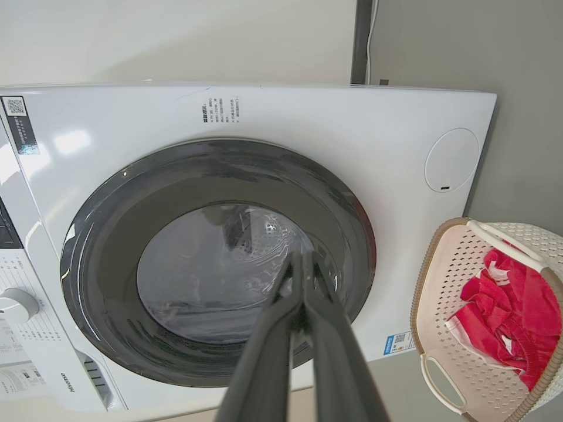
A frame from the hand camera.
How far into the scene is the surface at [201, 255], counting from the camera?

That's 46.8 cm.

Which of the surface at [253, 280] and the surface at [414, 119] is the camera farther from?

Probably the surface at [253, 280].

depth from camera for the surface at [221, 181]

Depth: 38.4 cm.

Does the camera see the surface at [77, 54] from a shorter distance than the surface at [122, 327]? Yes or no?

No.

